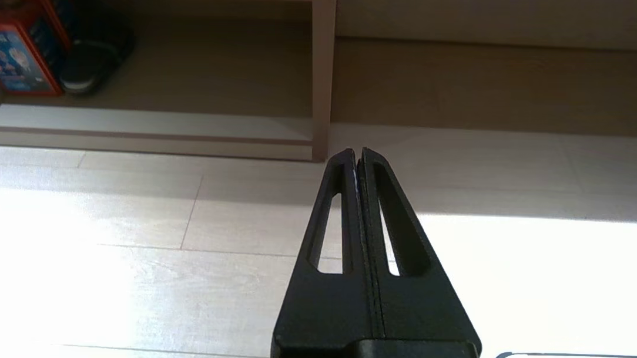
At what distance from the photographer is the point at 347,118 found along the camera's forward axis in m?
1.02

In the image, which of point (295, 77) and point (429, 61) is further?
point (429, 61)

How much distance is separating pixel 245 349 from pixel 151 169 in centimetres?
48.2

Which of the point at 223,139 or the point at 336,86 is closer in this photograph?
the point at 223,139

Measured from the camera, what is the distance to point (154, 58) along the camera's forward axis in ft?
3.44

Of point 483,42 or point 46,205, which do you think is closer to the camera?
point 46,205

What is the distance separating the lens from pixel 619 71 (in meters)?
1.14

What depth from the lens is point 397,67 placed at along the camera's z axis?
1.14 m

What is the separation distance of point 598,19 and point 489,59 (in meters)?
0.33

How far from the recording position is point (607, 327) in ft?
2.31

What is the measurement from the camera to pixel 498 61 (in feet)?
3.81

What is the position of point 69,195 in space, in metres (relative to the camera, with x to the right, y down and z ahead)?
(-0.565, 0.038, 0.874)

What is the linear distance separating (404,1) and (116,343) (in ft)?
3.64

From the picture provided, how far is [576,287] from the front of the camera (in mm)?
749

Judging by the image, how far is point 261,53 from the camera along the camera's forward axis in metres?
1.07

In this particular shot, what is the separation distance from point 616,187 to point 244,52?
1.00 metres

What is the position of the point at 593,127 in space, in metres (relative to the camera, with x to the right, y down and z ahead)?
(0.731, -0.137, 1.002)

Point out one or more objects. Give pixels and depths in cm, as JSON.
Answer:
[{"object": "shoe shelf", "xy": [151, 128], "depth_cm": 89.0}, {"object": "dark shoe", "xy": [96, 54], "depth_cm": 95.8}]
